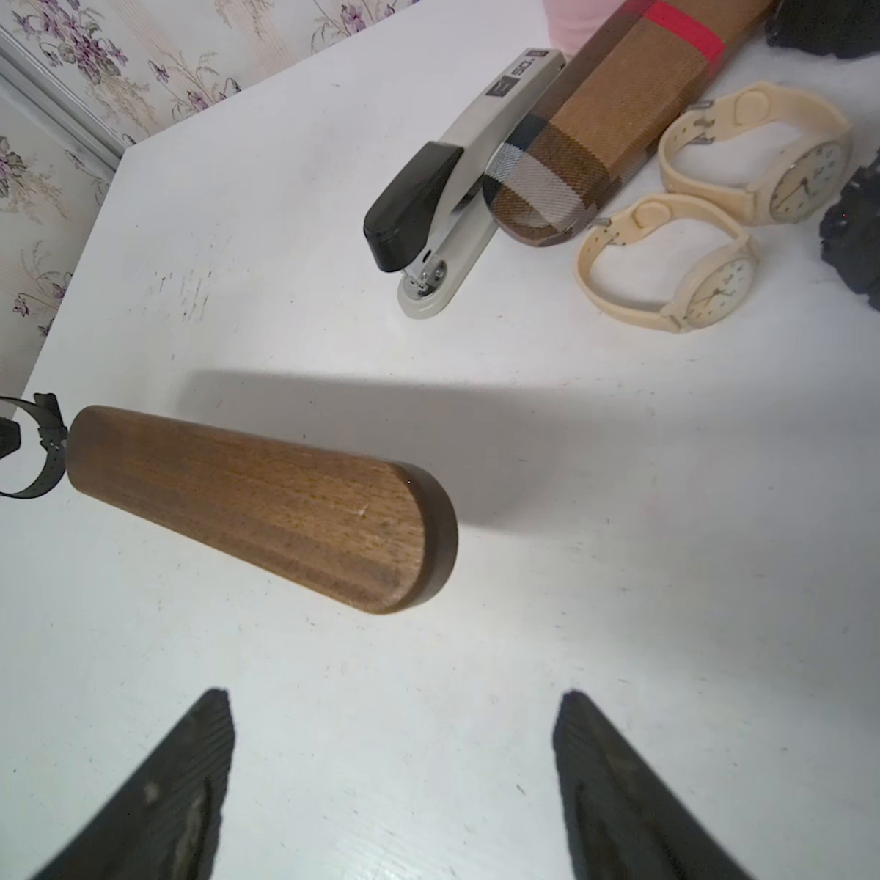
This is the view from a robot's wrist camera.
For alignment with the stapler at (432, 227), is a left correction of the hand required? Nope.
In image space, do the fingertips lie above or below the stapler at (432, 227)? In the shot, the fingertips are below the stapler at (432, 227).
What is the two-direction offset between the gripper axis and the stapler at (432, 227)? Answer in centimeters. It's 2.3 centimeters right and 6.4 centimeters up.
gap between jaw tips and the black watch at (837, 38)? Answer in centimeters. 30.5 centimeters.
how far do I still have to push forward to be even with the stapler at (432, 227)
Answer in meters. That'd be 0.219 meters.
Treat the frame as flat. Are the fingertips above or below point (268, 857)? In the frame, the fingertips are above point (268, 857).
